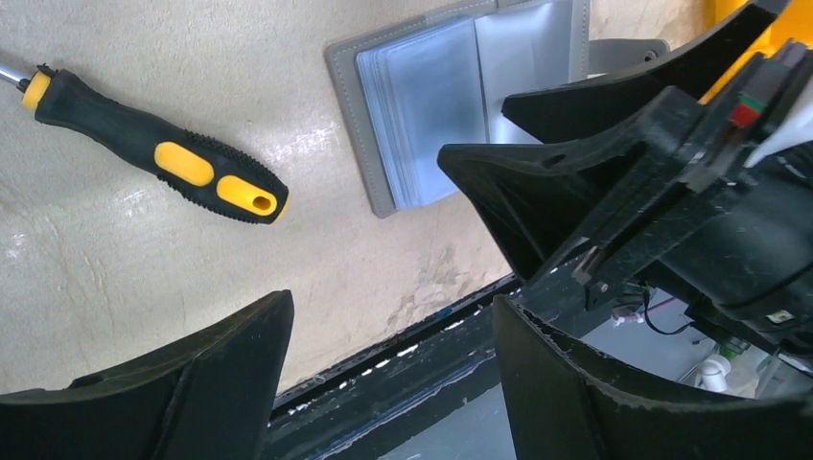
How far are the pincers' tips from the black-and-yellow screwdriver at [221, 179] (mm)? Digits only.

93

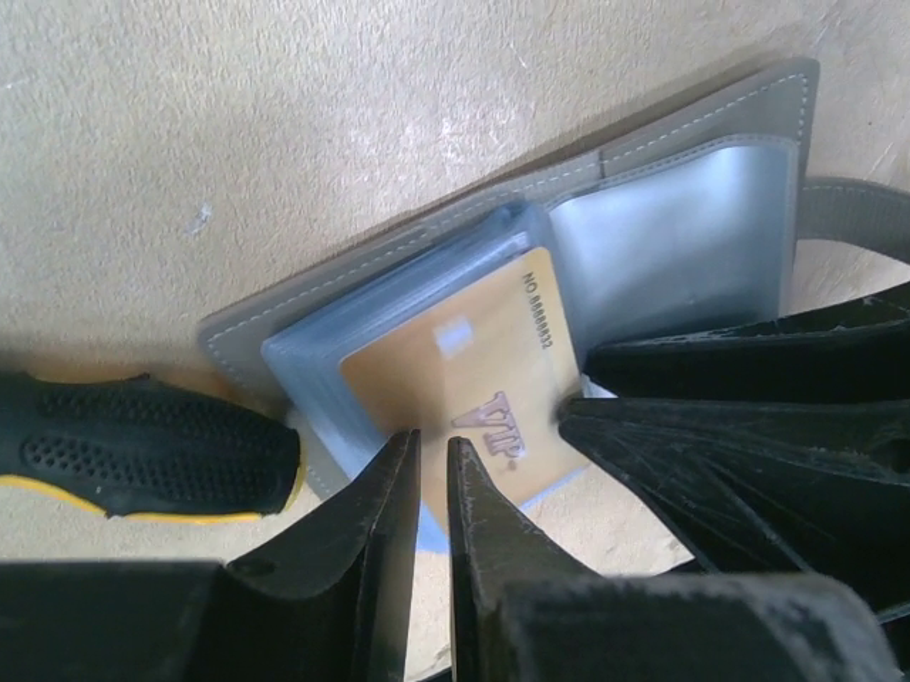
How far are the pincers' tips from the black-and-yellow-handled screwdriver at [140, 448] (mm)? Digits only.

63

